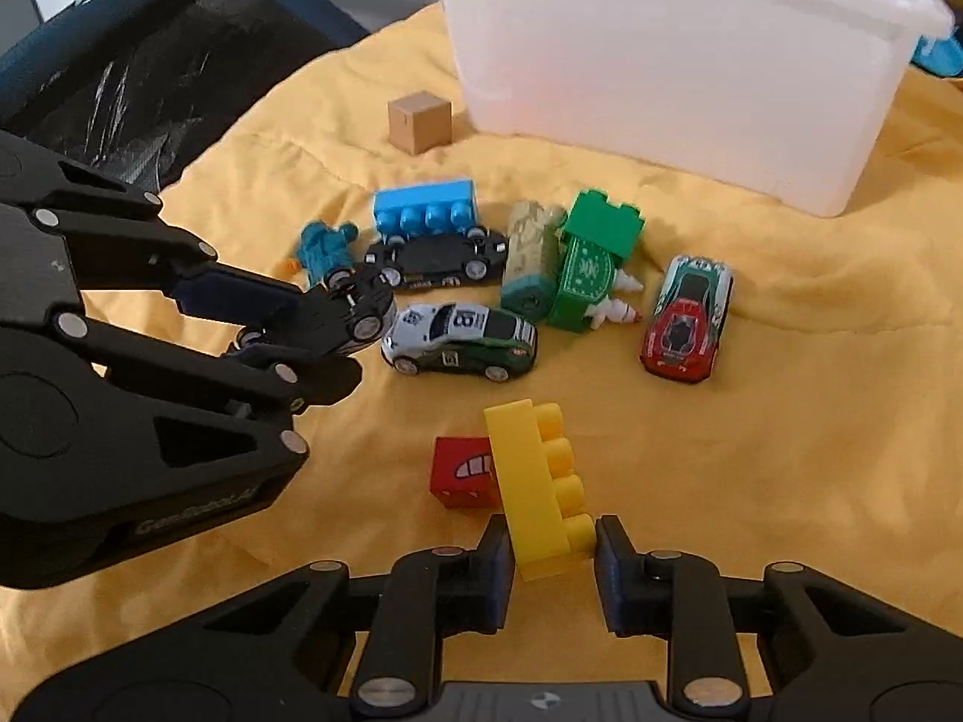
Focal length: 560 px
Query: I'd like to know the distance between the white bin at (x=673, y=71) and the yellow brick at (x=539, y=488). Measure in centimeters. Digits only.
Result: 21
Query: What's the range from the camera to the white bin (centimeters)? Digits only.
Result: 23
Query: I need the width of the yellow brick. Measure in centimeters. Digits only.
Result: 2
Query: What's the span of the yellow brick along its longest direction (centimeters)? Digits only.
Result: 5
